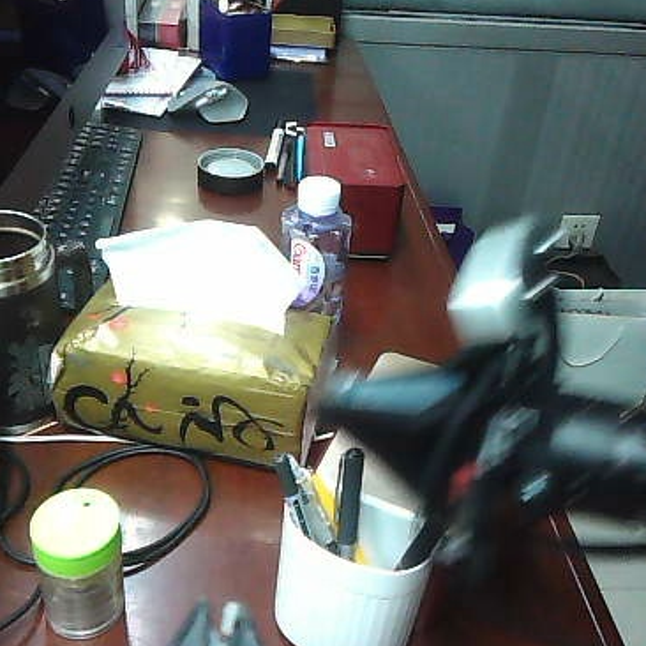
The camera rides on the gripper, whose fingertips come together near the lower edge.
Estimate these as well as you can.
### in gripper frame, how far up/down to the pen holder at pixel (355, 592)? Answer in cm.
down: 26.6 centimeters

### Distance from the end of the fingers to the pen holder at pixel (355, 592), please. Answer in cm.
~36.4 centimeters

